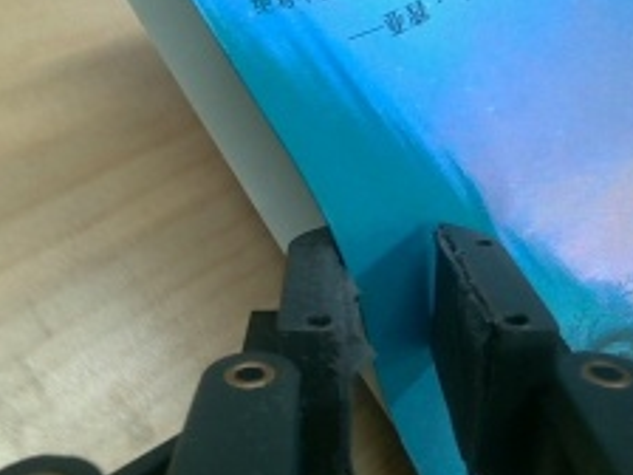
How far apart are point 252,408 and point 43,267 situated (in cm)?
9.8

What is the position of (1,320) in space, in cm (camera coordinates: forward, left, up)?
(13.7, 7.0, -1.9)

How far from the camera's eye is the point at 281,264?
16.2 centimetres

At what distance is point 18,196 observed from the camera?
0.15 metres

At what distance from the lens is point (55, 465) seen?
0.06m

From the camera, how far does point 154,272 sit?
151 mm

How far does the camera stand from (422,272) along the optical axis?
0.362 feet

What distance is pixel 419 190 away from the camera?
0.369 ft

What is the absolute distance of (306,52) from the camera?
10.9 cm

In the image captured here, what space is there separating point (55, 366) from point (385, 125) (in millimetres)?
89

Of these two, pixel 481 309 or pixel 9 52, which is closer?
pixel 481 309

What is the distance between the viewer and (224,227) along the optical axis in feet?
0.53

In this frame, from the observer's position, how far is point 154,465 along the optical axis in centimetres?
7.0

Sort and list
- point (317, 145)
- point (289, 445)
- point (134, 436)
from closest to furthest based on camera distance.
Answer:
1. point (289, 445)
2. point (317, 145)
3. point (134, 436)

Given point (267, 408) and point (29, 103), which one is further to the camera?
point (29, 103)

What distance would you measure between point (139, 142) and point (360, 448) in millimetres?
97

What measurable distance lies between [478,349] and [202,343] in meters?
0.09

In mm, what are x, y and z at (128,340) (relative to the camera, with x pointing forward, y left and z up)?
(143, 44, -24)

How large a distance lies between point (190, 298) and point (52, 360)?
0.03 m

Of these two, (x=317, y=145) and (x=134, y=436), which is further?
(x=134, y=436)

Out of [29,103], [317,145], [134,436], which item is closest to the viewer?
[317,145]

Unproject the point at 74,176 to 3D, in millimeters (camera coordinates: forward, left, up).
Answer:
(156, 61, 15)

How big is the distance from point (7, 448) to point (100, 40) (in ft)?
0.37
